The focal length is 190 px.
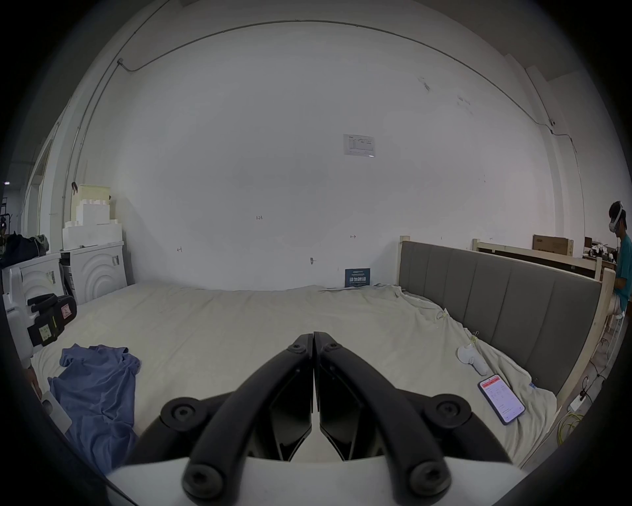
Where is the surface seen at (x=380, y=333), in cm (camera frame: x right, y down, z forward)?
(23.0, 28.7, 61.1)

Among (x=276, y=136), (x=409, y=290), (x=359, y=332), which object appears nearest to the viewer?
(x=359, y=332)

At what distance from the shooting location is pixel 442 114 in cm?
110.9

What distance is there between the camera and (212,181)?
110.7cm

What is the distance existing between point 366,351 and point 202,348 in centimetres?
53.3

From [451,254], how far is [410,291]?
1.235 feet

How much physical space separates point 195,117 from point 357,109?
126.0 cm

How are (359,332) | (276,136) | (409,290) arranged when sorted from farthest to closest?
(276,136), (409,290), (359,332)

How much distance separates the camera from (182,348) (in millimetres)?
471

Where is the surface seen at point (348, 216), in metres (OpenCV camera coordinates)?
(0.211, -0.239, 1.196)

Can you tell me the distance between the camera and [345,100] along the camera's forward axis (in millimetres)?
1075

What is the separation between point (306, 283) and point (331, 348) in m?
1.162

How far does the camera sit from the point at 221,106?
3.355 feet

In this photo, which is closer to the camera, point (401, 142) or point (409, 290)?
point (409, 290)

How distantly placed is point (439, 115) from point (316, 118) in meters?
1.121

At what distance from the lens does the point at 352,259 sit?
1.234 meters

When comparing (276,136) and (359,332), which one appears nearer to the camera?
(359,332)

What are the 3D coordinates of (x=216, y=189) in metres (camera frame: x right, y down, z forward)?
(-0.681, -0.434, 1.117)

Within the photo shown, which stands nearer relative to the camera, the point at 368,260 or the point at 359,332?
the point at 359,332

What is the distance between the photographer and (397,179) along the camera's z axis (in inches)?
46.46

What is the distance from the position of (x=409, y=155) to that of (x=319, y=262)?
1.040 m

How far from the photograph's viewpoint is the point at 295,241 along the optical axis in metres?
1.195

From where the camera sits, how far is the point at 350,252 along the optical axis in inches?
48.30
